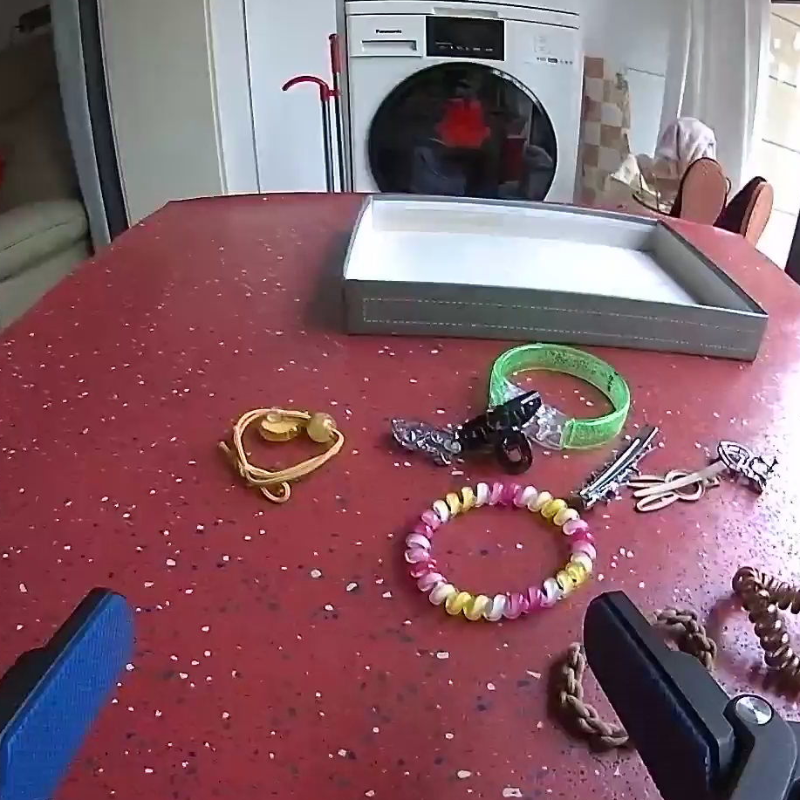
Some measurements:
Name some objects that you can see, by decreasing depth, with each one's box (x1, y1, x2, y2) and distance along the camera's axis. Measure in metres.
white washing machine: [347, 3, 582, 203], 1.147 m
gray rectangular tray: [343, 195, 767, 360], 0.405 m
yellow hair tie: [219, 408, 345, 504], 0.252 m
silver hair clip: [391, 419, 462, 466], 0.236 m
green wristband: [489, 344, 631, 450], 0.235 m
black hair clip: [392, 392, 543, 474], 0.227 m
silver hair clip: [574, 427, 660, 510], 0.215 m
brown braided hair tie: [552, 609, 716, 750], 0.138 m

